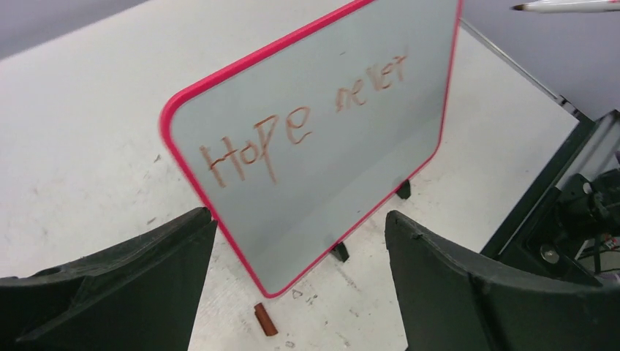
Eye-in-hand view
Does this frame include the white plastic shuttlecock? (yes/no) no
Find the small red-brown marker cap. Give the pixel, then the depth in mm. (265,319), 386 millimetres
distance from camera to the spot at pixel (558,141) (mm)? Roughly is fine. 591 millimetres
